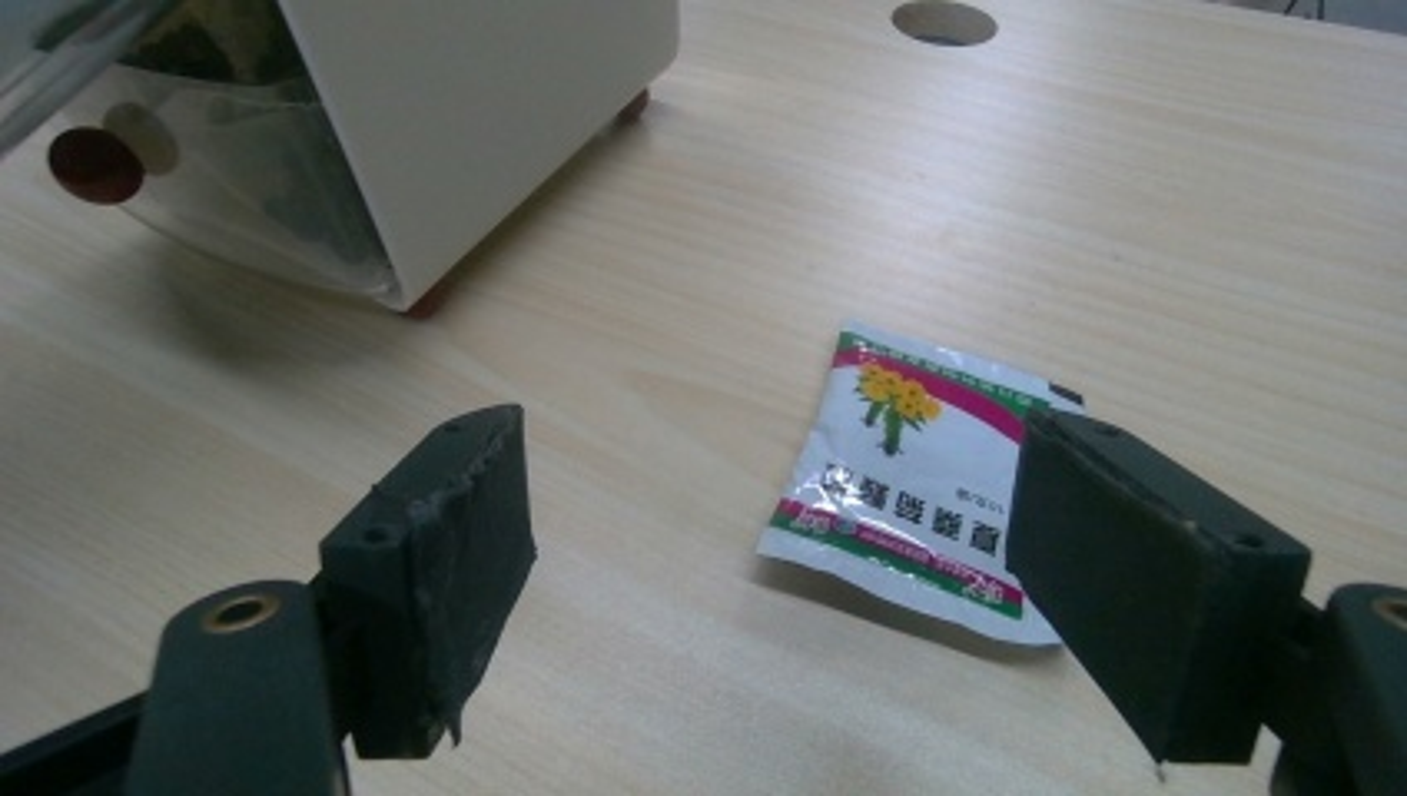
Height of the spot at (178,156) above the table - 5.9 cm
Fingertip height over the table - 6.4 cm
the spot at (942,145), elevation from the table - 0.0 cm
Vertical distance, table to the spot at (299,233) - 4.2 cm
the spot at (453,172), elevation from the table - 4.3 cm
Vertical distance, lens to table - 15.6 cm
